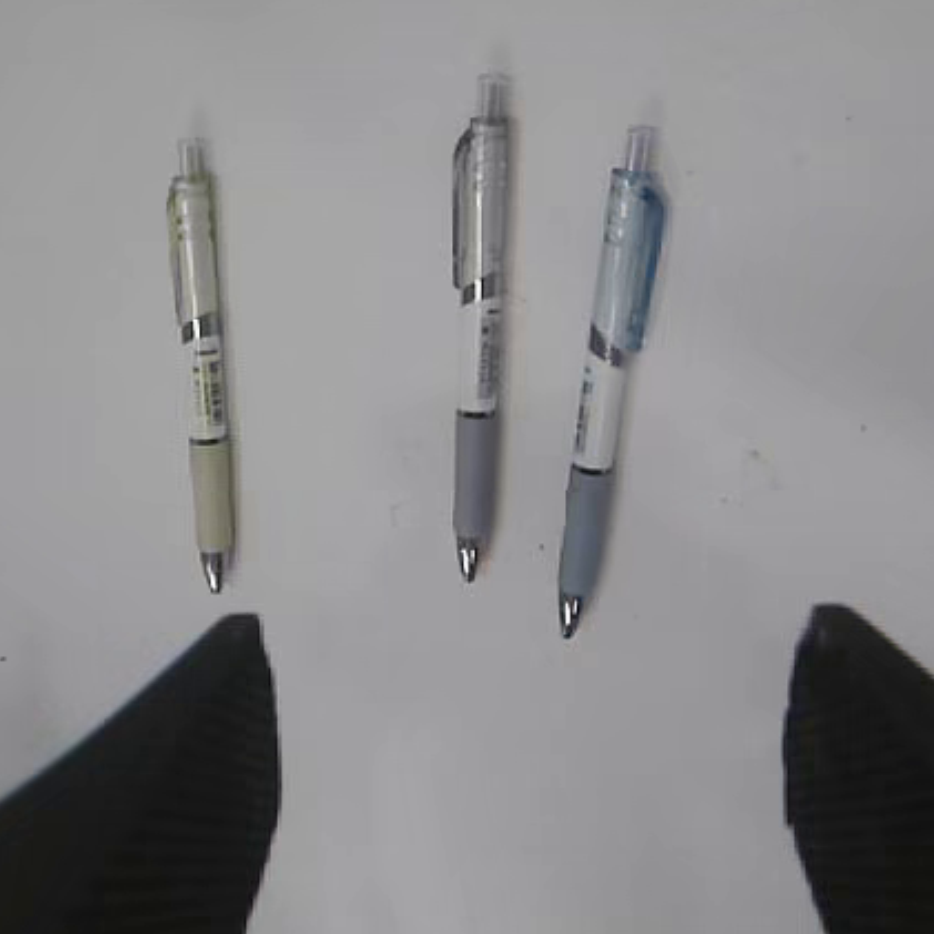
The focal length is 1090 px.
Measured from the fingertips, the pen near [635, 200] is 190 millimeters away.
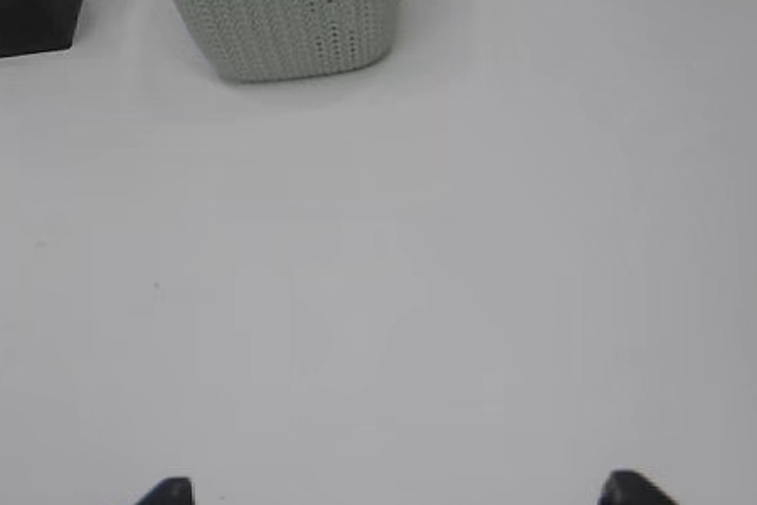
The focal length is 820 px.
Measured from the fingertips, the basket near [264, 24] is 444 millimeters away.
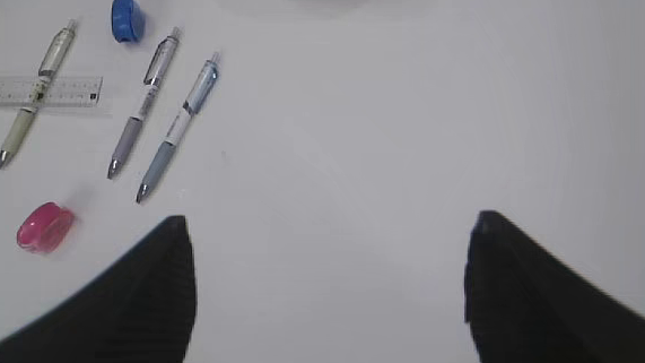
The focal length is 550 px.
Measured from the fingertips, the pink sharpener near [48, 225] is 395 millimeters away.
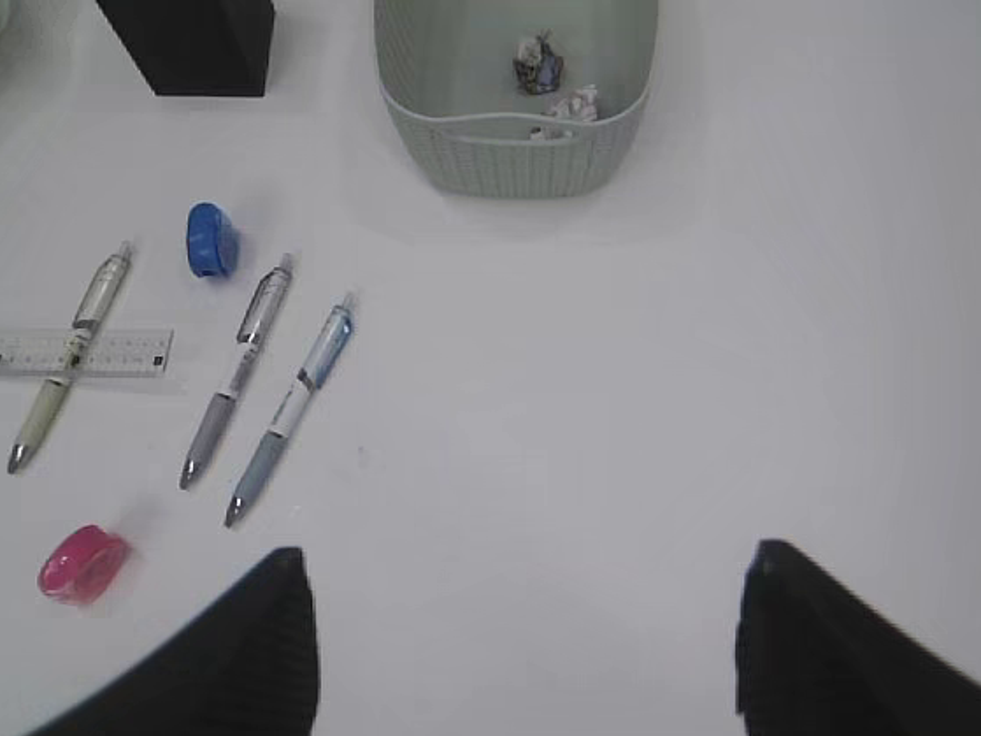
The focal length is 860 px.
Measured from the fingertips, the pink sharpener near [88, 561] is 395 millimeters away.
